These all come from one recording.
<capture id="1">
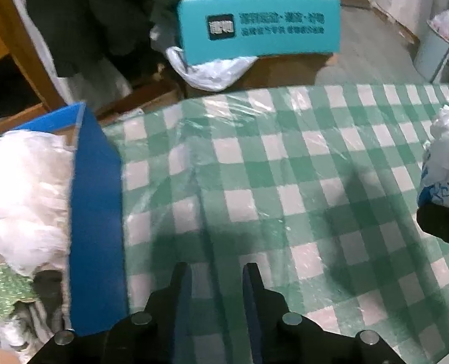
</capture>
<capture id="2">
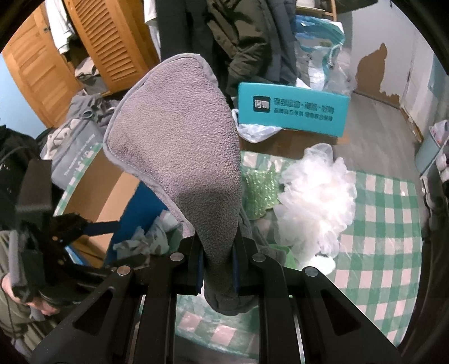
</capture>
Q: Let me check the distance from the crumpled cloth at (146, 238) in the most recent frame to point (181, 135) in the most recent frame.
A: Approx. 0.241 meters.
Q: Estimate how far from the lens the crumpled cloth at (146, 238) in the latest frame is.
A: Approx. 0.265 meters.
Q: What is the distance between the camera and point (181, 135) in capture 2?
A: Approx. 0.081 meters.
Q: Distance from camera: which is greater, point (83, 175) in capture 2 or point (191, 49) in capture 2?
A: Point (191, 49) in capture 2.
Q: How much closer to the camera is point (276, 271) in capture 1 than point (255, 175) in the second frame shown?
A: 0.115 meters.
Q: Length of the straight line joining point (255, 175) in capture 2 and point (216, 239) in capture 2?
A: Approx. 0.279 meters.
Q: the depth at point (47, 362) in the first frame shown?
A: Approx. 0.048 meters.
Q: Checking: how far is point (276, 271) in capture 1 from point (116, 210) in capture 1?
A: Approx. 0.179 meters.
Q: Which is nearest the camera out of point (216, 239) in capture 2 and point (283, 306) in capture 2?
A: Point (283, 306) in capture 2.
